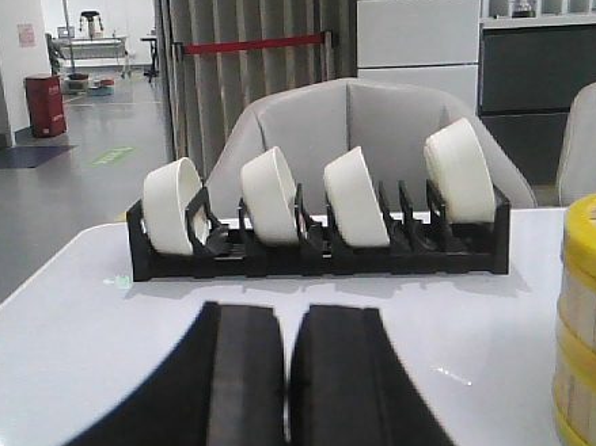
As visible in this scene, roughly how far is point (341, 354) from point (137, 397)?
0.032m

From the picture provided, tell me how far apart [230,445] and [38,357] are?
1.791 feet

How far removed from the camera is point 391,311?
63.4 cm

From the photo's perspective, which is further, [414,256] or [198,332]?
[414,256]

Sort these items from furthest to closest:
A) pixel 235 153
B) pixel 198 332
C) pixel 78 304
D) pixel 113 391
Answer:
pixel 235 153 → pixel 78 304 → pixel 113 391 → pixel 198 332

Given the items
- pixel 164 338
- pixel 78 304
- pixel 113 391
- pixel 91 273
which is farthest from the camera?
pixel 91 273

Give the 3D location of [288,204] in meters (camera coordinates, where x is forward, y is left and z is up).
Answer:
(0.725, 0.010, 0.021)

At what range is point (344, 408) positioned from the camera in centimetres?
9.3

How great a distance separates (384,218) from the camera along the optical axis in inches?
30.62

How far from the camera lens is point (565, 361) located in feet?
1.391

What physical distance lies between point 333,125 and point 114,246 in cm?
41.3

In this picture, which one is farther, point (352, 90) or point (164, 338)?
point (352, 90)

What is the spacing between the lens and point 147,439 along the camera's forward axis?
81 mm

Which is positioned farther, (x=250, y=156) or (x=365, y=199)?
(x=250, y=156)

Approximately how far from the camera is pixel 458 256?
703 mm

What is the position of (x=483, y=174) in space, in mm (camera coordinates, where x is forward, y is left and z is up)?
(685, -191, 50)

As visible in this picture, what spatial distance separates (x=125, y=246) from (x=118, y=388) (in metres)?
0.342

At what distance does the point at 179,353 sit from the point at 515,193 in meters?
0.910

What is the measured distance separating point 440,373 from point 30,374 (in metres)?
0.331

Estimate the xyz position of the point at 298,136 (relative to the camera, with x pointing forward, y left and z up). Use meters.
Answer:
(1.055, 0.000, 0.139)

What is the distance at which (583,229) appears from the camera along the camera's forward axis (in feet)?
1.322

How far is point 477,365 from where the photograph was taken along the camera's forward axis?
535 millimetres

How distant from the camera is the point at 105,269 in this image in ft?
2.536
